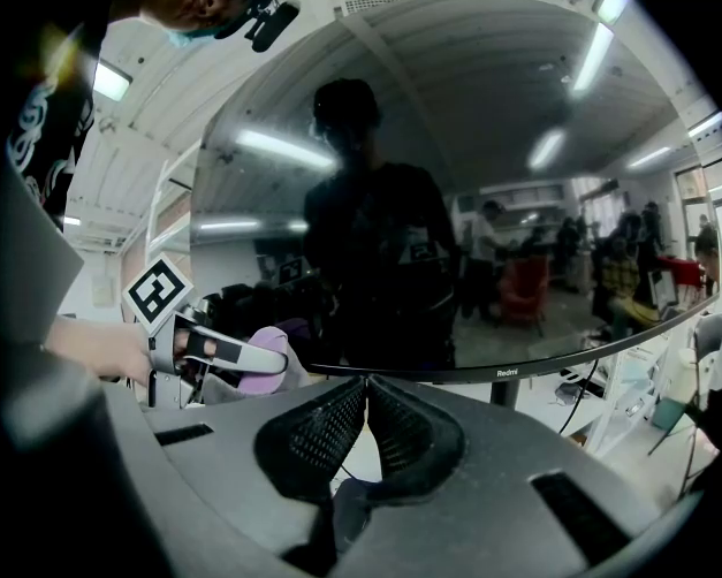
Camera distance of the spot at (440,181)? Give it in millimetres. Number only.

136

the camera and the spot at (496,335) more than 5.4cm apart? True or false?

true

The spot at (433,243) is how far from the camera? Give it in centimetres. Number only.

14.8

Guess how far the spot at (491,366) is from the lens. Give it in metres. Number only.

0.130

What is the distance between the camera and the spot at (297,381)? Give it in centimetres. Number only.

18.1

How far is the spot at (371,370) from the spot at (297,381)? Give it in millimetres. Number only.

86

